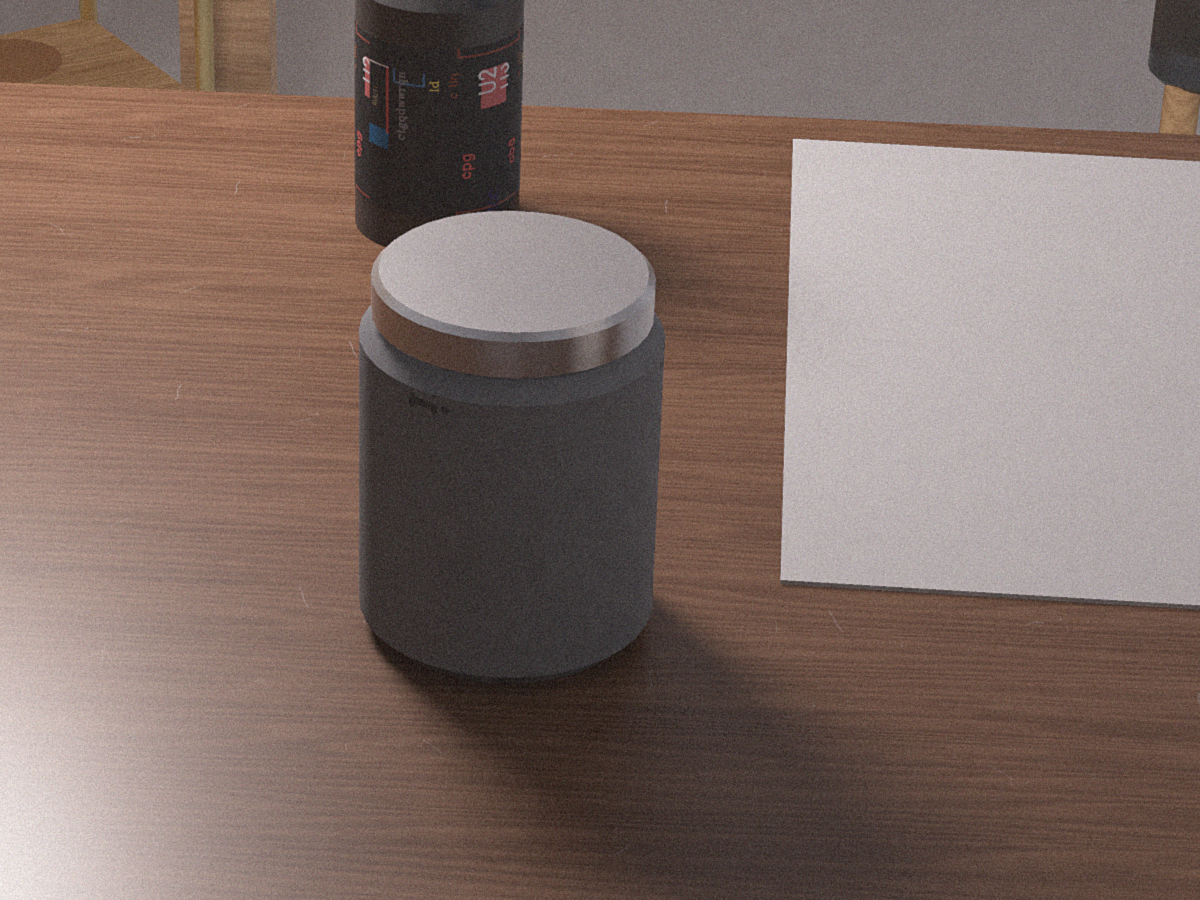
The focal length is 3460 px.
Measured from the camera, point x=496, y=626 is 98.2 cm away.
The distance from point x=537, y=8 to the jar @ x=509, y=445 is 301.0 cm.
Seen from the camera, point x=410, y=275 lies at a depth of 96.9 cm.
